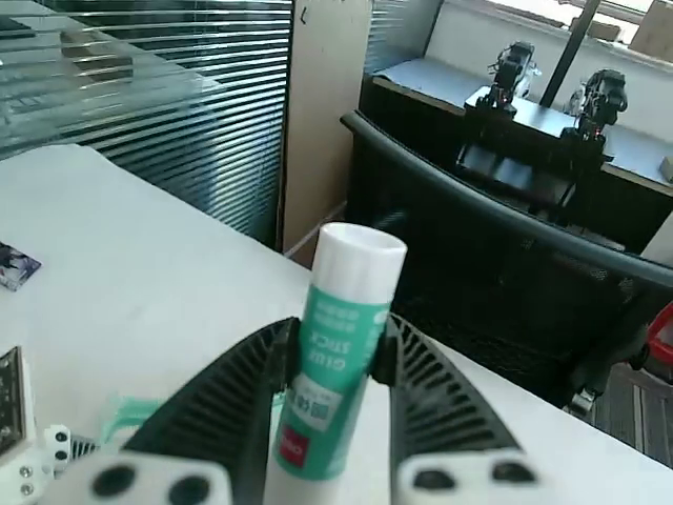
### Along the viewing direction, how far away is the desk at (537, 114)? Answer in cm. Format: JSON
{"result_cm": 128}

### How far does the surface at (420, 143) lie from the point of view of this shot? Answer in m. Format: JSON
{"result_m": 1.62}

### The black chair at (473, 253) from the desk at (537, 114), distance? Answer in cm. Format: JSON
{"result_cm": 80}

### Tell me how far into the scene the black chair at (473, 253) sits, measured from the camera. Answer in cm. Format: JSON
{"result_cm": 66}

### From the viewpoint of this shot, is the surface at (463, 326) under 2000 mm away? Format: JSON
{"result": true}

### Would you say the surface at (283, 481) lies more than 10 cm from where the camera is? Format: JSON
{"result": true}

